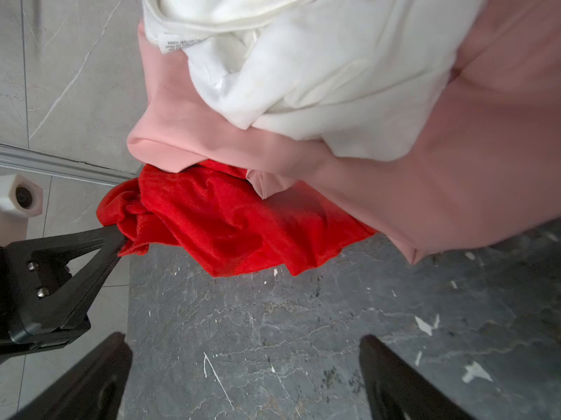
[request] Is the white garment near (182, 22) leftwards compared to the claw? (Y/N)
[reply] Y
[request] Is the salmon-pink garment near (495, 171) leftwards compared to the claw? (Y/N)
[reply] N
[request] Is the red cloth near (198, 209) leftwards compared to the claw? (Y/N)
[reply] Y
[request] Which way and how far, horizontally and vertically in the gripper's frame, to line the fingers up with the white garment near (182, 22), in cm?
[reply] left: 3.2cm, up: 11.5cm
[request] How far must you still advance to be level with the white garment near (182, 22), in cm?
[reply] approx. 9.2cm
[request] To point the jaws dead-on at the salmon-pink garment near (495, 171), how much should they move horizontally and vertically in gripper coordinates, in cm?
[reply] right: 8.9cm, up: 6.2cm
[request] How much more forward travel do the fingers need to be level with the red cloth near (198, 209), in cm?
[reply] approx. 8.8cm
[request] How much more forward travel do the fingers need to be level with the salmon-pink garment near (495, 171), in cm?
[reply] approx. 1.7cm
